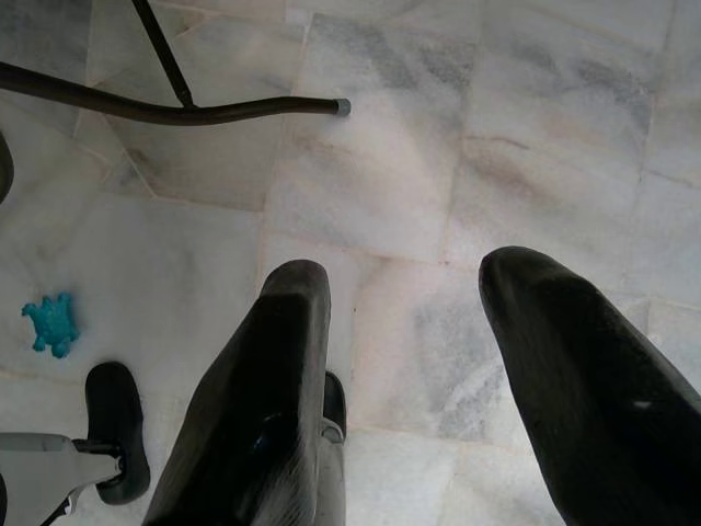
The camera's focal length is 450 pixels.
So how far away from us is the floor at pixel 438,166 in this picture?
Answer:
It's 26.9 in away.
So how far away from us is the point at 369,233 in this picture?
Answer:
It's 26.4 in away.
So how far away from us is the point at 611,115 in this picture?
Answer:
It's 27.6 in away.
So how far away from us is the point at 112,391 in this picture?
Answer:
It's 24.8 in away.
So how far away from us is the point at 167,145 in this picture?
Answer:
It's 26.6 in away.
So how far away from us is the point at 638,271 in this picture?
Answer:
It's 26.8 in away.
